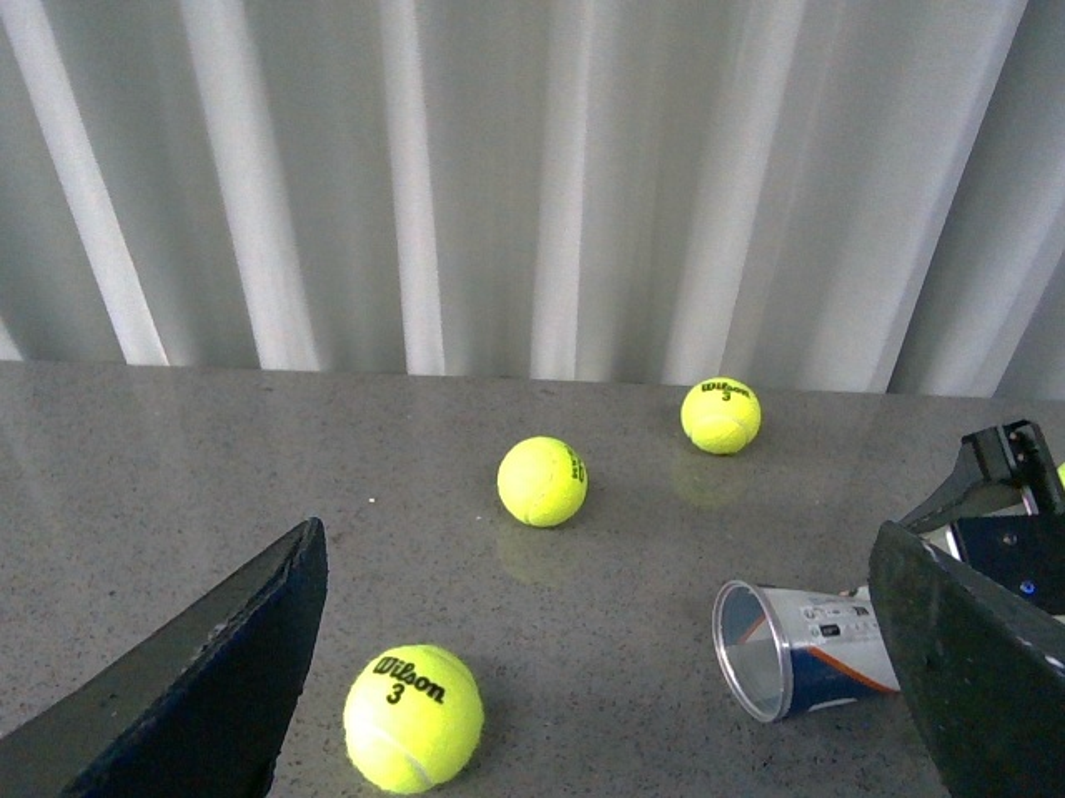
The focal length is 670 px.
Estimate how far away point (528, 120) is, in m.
0.58
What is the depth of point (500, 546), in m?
0.49
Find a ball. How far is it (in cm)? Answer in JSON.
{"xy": [413, 717], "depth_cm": 30.6}
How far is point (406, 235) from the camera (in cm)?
61.9
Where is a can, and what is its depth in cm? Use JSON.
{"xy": [799, 650], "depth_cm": 32.5}
